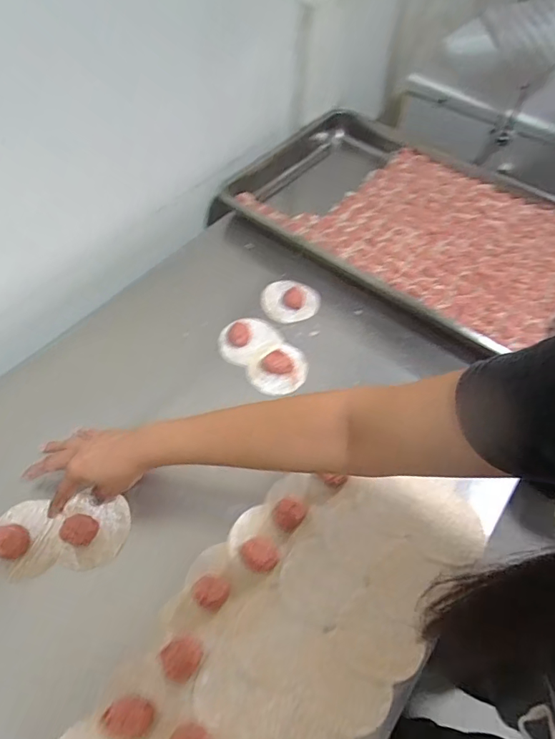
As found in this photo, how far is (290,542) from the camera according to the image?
1.647 ft

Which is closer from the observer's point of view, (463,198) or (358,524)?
(358,524)

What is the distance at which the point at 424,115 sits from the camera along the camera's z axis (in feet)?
3.209

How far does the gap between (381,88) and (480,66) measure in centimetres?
25.5

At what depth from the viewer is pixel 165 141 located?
93.8cm

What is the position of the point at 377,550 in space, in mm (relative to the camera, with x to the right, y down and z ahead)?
(110, 199, 500)

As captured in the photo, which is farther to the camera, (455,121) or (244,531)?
(455,121)

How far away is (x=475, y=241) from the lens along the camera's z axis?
752 mm

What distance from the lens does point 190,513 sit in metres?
0.583

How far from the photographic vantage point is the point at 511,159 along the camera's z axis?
0.898 metres

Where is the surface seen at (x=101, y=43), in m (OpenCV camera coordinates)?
(-0.284, -0.524, 0.735)

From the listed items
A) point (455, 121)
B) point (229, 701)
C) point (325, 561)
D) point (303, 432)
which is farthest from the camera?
point (455, 121)

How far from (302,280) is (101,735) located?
60.8 cm

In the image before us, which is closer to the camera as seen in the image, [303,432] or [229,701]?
[303,432]

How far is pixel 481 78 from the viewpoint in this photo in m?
0.894

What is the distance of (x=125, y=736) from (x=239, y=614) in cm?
13.5

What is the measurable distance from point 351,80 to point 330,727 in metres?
1.140

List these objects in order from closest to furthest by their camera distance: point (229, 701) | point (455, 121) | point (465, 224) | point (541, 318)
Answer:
point (229, 701), point (541, 318), point (465, 224), point (455, 121)

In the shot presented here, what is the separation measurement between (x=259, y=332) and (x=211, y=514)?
0.845 feet

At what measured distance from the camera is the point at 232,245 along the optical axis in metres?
0.768

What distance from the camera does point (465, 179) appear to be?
84.2 cm

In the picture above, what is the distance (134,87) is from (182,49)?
0.359 feet

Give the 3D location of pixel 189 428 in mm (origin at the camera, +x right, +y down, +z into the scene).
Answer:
(-83, 55, 428)
